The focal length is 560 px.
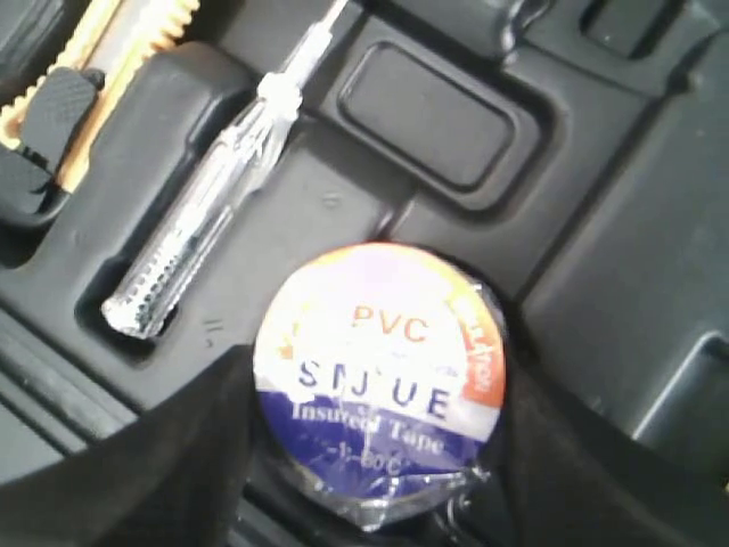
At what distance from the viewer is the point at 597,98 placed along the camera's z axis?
0.124 meters

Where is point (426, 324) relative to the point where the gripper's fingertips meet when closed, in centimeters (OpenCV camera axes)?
(1.0, -2.0, -1.6)

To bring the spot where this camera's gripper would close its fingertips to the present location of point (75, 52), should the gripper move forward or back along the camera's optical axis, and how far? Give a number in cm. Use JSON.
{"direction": "forward", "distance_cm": 2.3}

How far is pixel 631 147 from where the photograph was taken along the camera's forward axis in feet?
0.397

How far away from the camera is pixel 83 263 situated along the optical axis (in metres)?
0.132

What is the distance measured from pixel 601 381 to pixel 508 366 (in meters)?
0.025

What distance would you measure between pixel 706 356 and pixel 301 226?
8.8 cm

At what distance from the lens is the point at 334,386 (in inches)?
4.10

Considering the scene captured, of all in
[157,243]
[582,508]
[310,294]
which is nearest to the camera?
[582,508]

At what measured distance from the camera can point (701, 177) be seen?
0.116 m

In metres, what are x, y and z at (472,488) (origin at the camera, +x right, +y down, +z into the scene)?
(0.013, 0.028, 0.068)

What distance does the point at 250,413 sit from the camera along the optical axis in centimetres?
10.6

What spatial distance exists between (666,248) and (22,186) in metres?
0.151

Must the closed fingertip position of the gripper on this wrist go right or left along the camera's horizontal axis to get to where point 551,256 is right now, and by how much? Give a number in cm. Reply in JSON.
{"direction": "right", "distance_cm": 3.9}

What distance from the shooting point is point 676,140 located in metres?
0.118

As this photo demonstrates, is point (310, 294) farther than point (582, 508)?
Yes

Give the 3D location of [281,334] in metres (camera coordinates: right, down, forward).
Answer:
(-0.016, 0.016, 0.109)

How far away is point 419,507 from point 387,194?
0.077 meters

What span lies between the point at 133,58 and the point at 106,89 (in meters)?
0.010

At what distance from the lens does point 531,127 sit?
129 millimetres

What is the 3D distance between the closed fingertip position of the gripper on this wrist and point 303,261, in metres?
0.035

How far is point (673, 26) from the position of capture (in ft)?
0.404

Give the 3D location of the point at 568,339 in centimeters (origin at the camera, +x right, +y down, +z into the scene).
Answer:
(4.3, 1.8, 11.8)

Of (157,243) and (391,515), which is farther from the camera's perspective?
(157,243)

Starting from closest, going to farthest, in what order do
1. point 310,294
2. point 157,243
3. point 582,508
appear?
point 582,508 → point 310,294 → point 157,243

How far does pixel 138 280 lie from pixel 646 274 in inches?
4.37

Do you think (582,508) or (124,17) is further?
(124,17)
